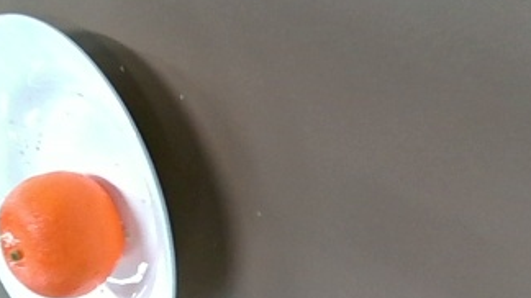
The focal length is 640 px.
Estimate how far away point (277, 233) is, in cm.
30.0
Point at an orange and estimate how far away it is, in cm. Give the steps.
Position in the image: (61, 233)
Edge pixels: (61, 172), (61, 297)
Span in pixels = 297 − 172 = 125 px
Real span ≈ 6.8 cm
Distance = focal length × real span ÷ span in pixels = 640 × 6.8 ÷ 125 = 34.8 cm
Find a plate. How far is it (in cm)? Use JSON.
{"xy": [36, 110], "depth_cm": 38.4}
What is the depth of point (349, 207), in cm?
26.7
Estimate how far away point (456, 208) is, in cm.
23.5
